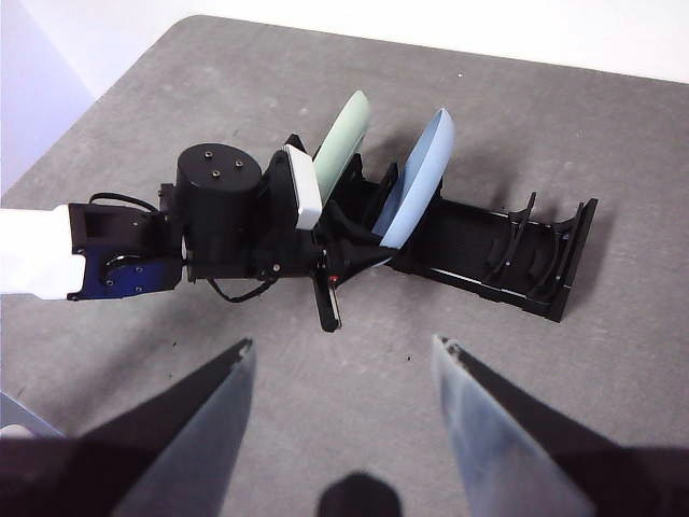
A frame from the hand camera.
Query: Compare the depth of the whole rack seen at (495,252) and the surface at (345,470). Which is farther?
Result: The farther one is the whole rack seen at (495,252).
Query: is the camera less than 23 inches away from the surface at (155,226)
(yes/no)
Result: Yes.
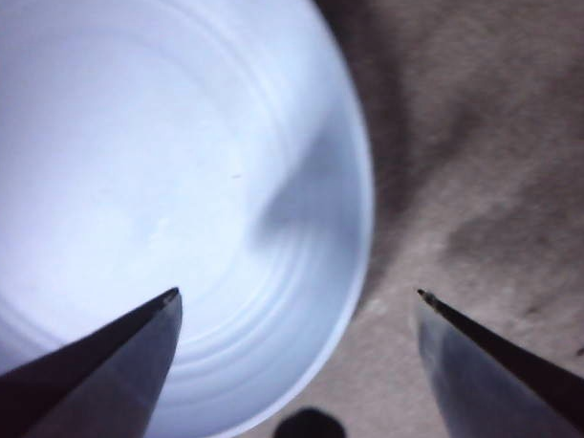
Query: Compare the depth of the surface at (450,224) and the surface at (337,381). Which is farther?
Result: The farther one is the surface at (337,381).
Query: is the camera less than 10 inches away from the pale blue plate seen at (134,181)
(yes/no)
Result: Yes.
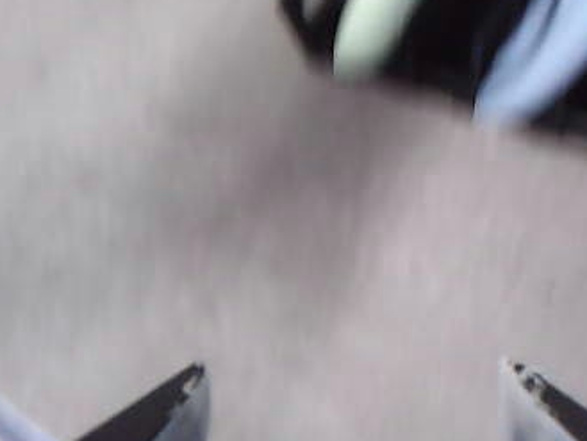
Query: Compare the depth of the surface at (66,434) and the surface at (40,154). Which is farther?
Result: The farther one is the surface at (40,154).
Query: is the camera less than 47 inches away from the surface at (13,184)
(yes/no)
Result: Yes.
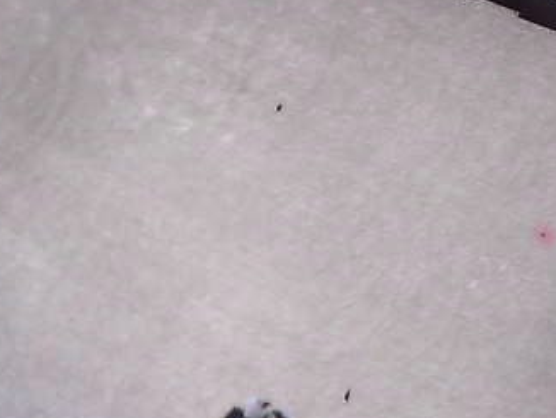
Query: is the camera less than 34 inches away from the surface at (26,391)
(yes/no)
Result: Yes.
